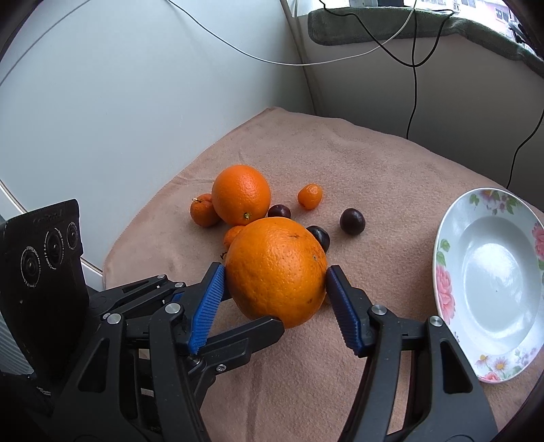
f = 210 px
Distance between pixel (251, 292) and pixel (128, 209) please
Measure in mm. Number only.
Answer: 311
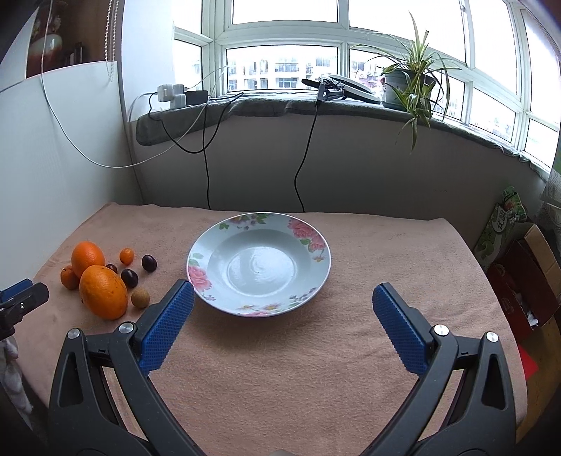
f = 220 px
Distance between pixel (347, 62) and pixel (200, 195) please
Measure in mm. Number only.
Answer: 1058
